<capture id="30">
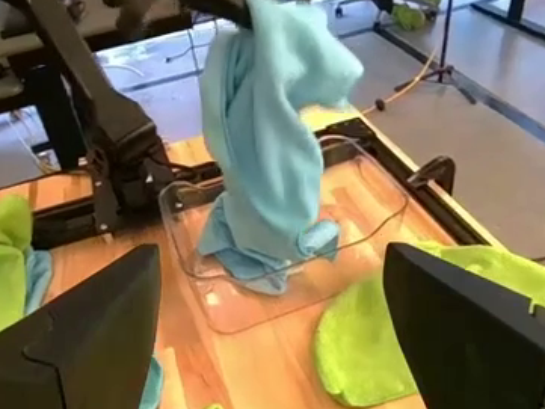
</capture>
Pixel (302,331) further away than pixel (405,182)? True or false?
false
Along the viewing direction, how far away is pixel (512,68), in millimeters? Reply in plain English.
Pixel (512,68) lies at roughly 2762 mm from the camera.
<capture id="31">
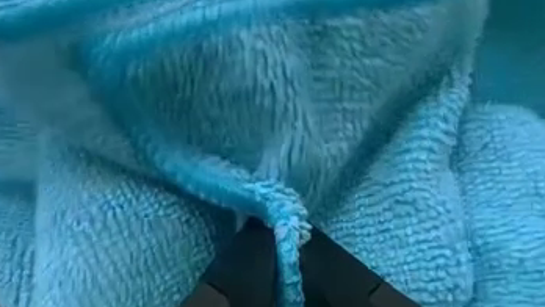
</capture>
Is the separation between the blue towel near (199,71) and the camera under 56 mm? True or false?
false
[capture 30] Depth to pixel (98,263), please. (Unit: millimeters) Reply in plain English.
The z-distance from the camera to pixel (98,263) is 648 mm.
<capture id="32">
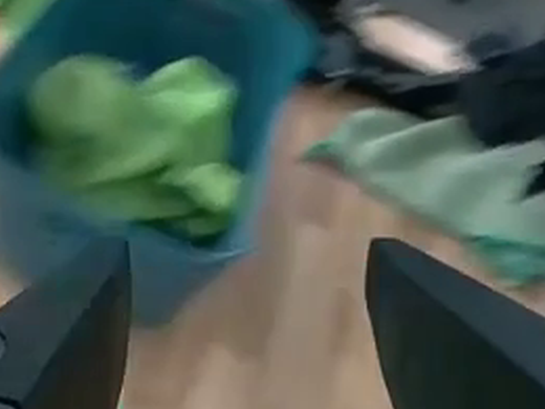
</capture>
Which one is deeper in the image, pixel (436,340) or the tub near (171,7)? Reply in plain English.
In this photo, of the tub near (171,7) and pixel (436,340), the more distant one is the tub near (171,7).
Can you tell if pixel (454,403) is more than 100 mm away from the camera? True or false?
false
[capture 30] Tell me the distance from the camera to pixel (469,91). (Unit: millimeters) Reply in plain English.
The distance from the camera to pixel (469,91) comes out to 2629 mm.
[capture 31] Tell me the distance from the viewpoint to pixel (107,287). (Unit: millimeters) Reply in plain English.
Measured from the camera, pixel (107,287) is 97 mm away.
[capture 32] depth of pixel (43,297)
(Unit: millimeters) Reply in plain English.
The depth of pixel (43,297) is 79 mm.
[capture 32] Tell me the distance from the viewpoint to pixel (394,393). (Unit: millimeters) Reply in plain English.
Pixel (394,393) has a depth from the camera of 100 mm.
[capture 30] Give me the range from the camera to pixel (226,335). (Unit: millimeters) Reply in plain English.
The image puts pixel (226,335) at a depth of 548 mm.
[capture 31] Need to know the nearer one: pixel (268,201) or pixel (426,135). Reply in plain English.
Checking pixel (268,201) against pixel (426,135), the one with less depth is pixel (268,201).
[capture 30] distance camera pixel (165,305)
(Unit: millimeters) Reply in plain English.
Measured from the camera, pixel (165,305) is 587 mm away.
